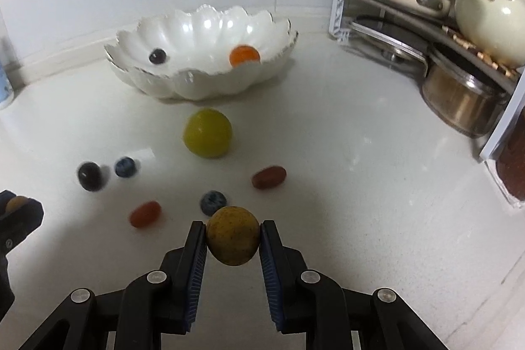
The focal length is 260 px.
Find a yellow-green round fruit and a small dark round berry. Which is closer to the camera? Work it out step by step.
Yellow-green round fruit: at (232, 230), depth ≈ 10.7 cm
Small dark round berry: at (213, 200), depth ≈ 21.3 cm
Depths: 10.7 < 21.3
Closer to the camera: yellow-green round fruit
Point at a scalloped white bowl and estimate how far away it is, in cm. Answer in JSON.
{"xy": [197, 42], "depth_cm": 44.6}
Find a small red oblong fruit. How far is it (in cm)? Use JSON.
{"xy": [146, 214], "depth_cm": 20.6}
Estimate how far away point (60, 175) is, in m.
0.252
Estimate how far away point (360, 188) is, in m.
0.233
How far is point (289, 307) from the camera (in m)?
0.066
